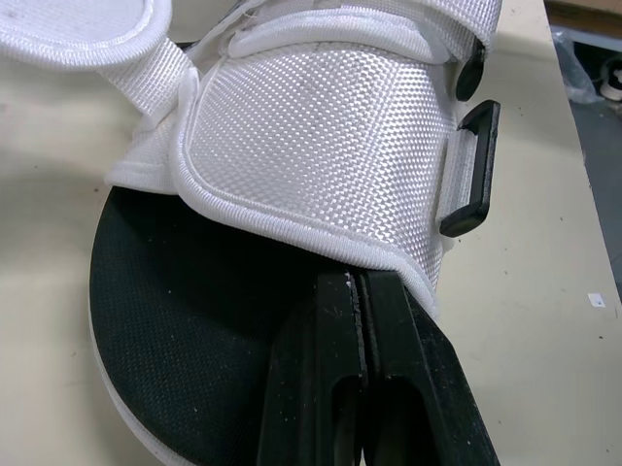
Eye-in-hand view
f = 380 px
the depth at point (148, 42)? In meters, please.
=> 0.100 m
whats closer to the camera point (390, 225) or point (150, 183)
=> Point (390, 225)
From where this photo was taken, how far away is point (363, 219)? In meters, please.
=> 0.078 m
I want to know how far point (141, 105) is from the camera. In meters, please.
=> 0.110 m
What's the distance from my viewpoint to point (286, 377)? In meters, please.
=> 0.060 m
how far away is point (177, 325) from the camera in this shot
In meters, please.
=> 0.095 m
